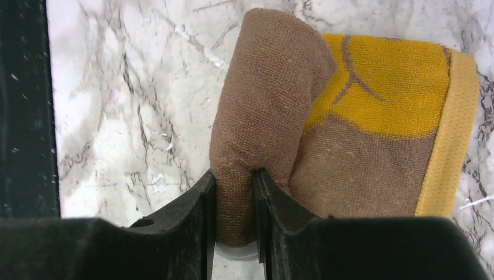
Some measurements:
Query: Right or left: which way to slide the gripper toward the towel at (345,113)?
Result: Right
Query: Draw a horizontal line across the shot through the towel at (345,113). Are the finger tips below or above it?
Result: Below
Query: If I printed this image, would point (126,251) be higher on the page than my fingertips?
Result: No
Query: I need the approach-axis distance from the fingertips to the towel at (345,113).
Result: 0.033 meters
